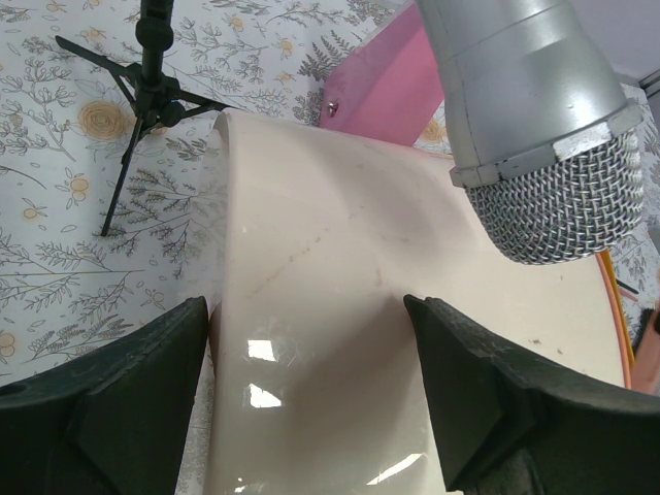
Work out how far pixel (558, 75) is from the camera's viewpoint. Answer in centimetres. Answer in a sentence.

The estimated depth of pixel (558, 75) from the camera is 10.7 centimetres.

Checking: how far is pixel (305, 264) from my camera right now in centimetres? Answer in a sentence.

Pixel (305, 264) appears at a camera distance of 13.9 centimetres.

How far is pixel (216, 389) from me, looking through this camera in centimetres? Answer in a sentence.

Pixel (216, 389) has a depth from the camera of 11.7 centimetres.

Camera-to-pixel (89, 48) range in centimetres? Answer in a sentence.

Measured from the camera, pixel (89, 48) is 40.0 centimetres away.

